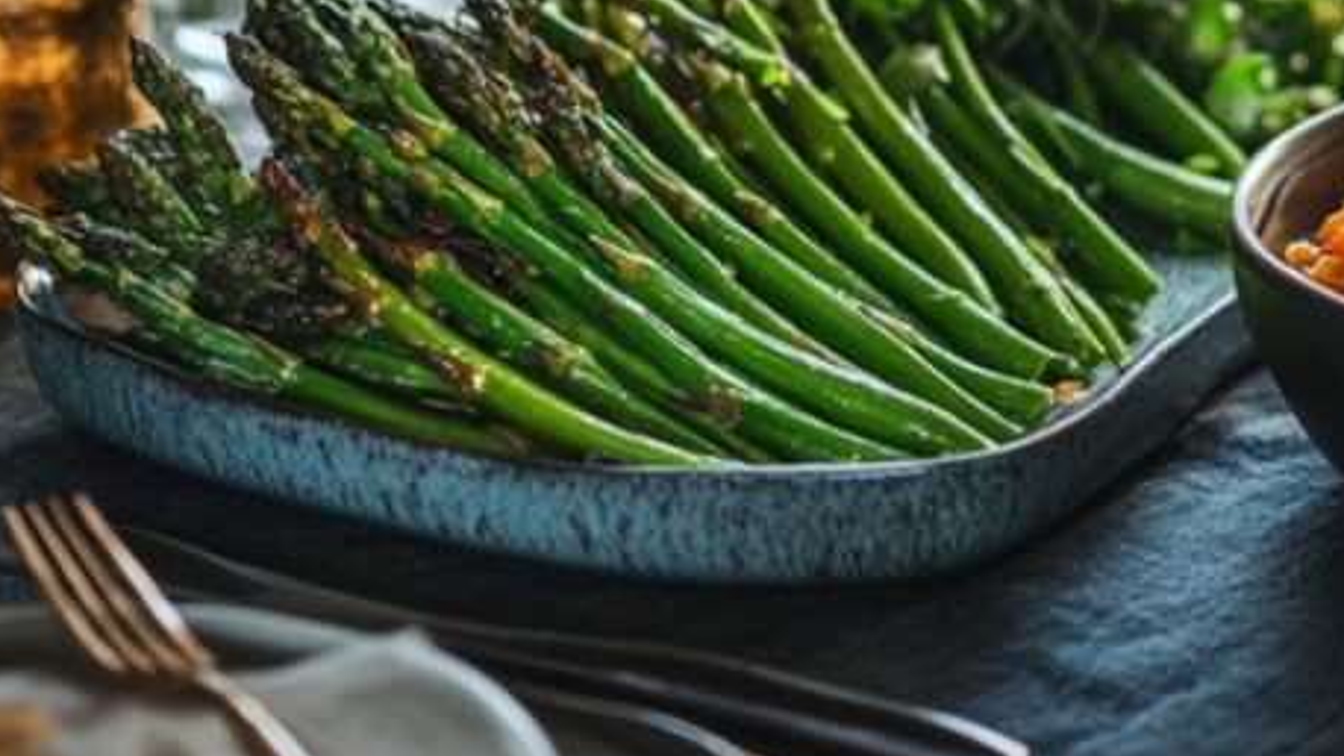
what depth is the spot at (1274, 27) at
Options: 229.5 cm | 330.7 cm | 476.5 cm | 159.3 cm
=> 159.3 cm
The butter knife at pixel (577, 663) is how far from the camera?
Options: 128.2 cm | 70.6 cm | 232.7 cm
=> 128.2 cm
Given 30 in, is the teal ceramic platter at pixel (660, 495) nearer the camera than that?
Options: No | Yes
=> No
